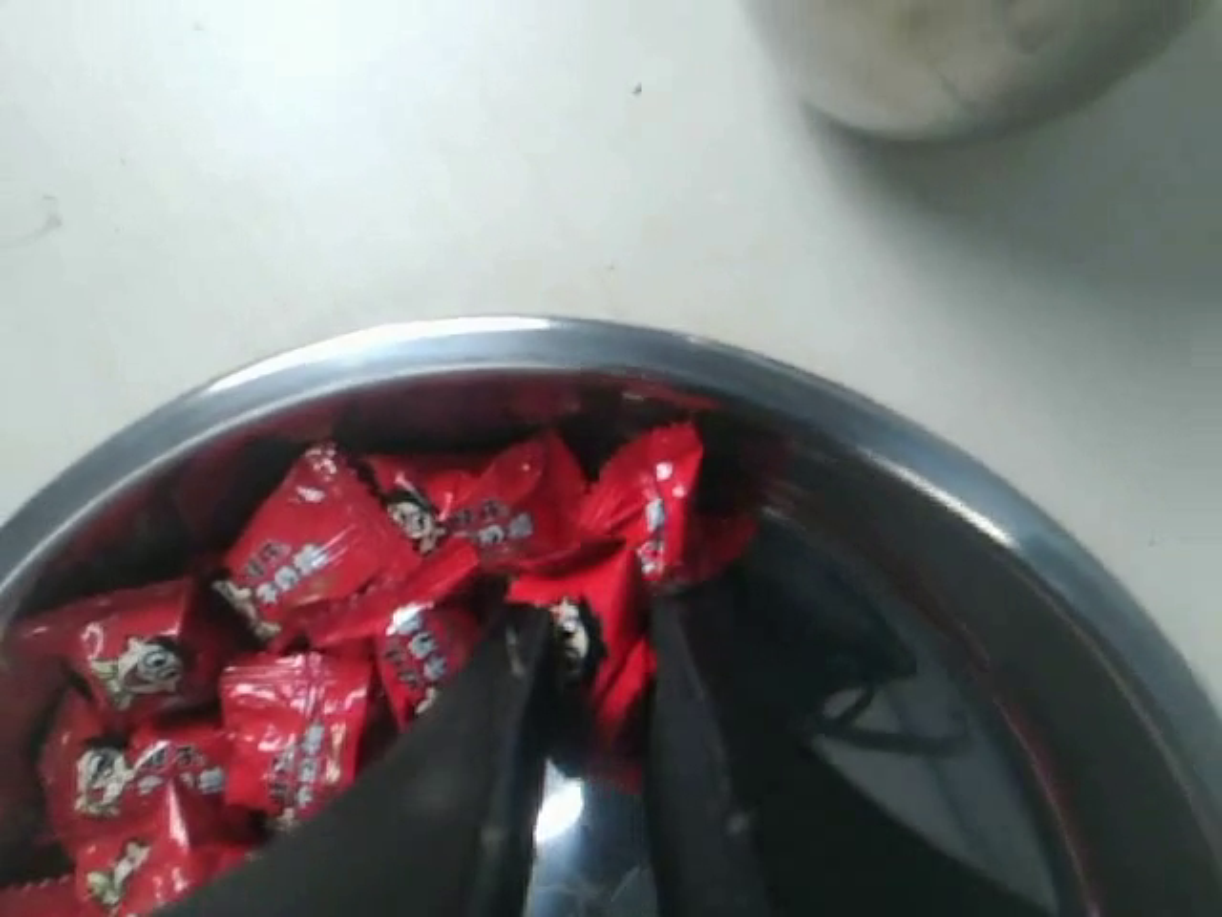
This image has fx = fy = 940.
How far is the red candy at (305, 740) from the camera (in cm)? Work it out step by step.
Physical size ≈ 2.3 cm
Opposite edges: (233, 740), (359, 740)
Size in pixels = 359 - 233 = 126 px
Depth = focal length × physical size / size in pixels = 940 × 2.3 / 126 = 17.2 cm
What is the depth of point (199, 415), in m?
0.144
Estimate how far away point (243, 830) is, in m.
0.163
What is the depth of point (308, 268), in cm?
18.2
